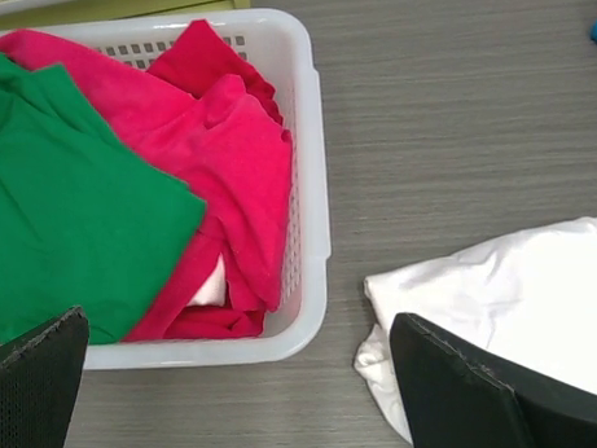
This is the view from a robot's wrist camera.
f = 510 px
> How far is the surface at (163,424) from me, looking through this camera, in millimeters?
363
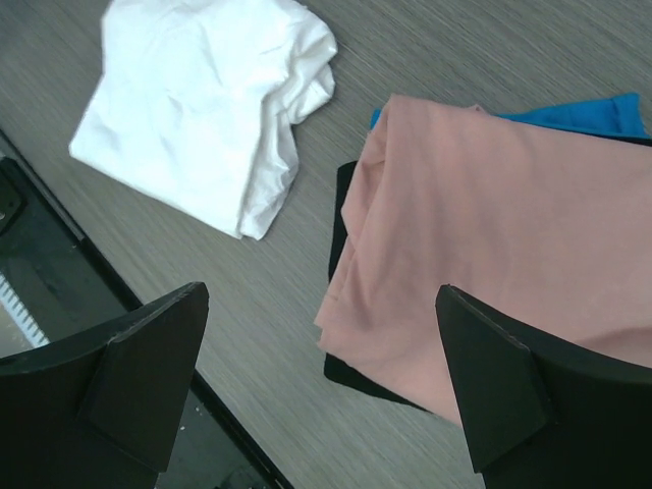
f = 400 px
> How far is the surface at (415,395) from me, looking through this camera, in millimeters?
287
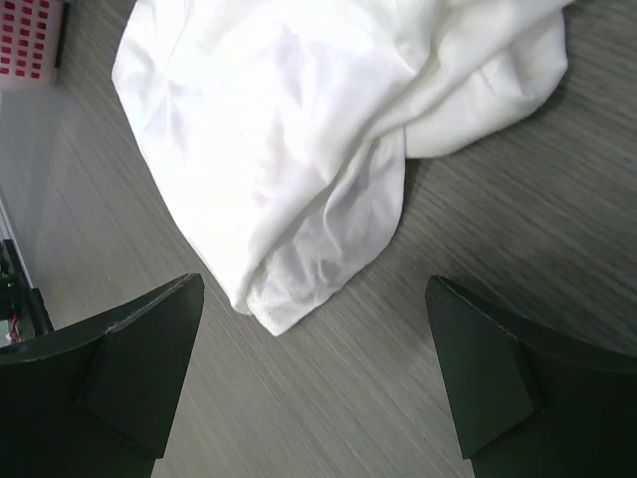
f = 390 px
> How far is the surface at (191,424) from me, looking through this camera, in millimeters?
278
